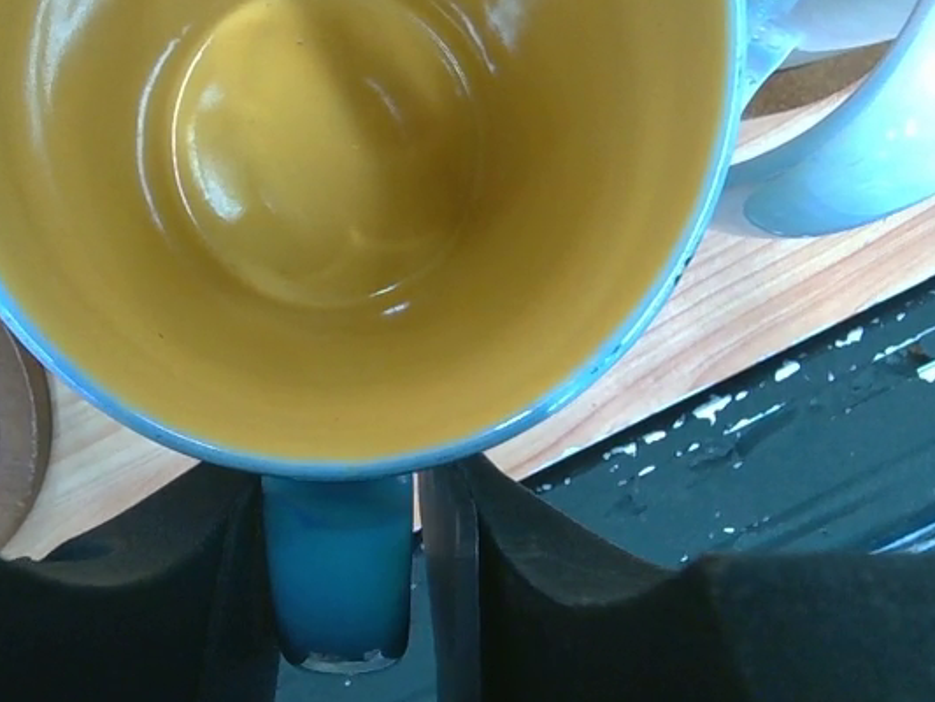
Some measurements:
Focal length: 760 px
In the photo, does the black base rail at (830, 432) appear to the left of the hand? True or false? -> False
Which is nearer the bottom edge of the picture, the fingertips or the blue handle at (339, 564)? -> The blue handle at (339, 564).
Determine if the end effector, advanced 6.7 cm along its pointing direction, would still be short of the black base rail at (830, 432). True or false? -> False
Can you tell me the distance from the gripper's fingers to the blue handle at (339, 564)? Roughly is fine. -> Approximately 2 in.
